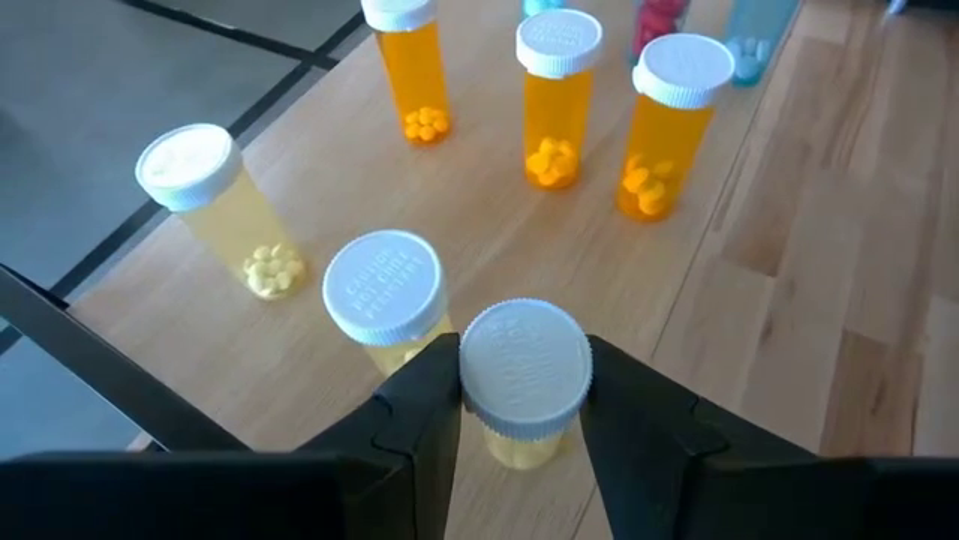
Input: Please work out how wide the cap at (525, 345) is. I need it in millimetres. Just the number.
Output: 24
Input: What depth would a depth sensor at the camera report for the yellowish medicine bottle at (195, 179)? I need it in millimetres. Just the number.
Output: 130
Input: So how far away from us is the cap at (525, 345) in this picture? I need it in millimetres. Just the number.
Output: 94
